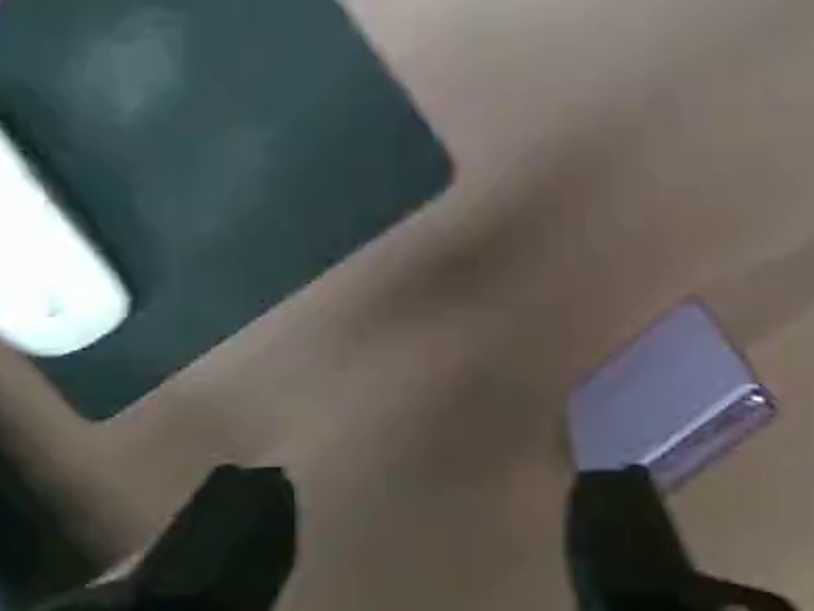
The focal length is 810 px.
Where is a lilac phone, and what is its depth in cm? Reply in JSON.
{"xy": [675, 399], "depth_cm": 30.3}
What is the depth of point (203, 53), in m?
0.32
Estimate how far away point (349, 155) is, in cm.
33.6
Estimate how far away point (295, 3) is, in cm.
31.9
